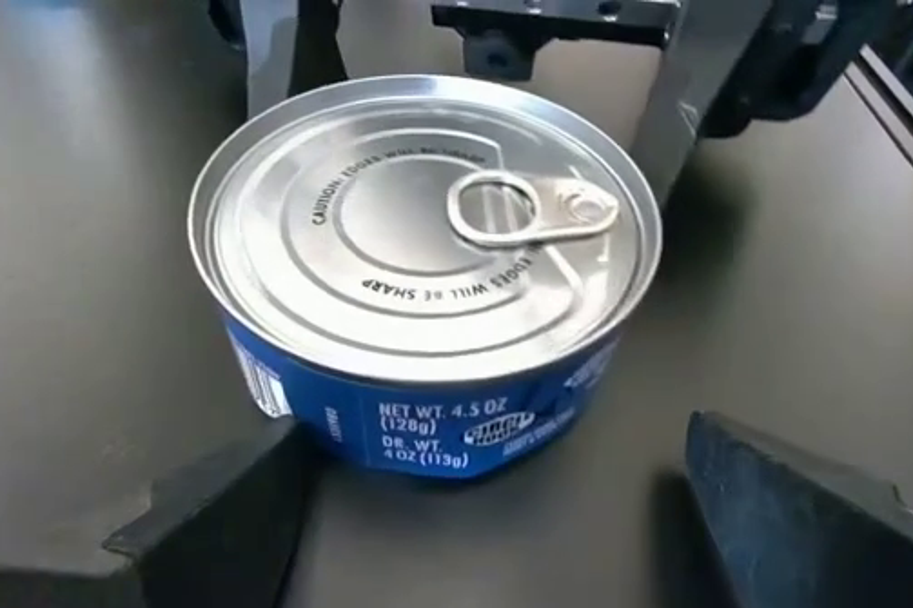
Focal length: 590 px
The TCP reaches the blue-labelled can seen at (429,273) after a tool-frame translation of 1 centimeter to the left, 3 centimeters up and 0 centimeters back.
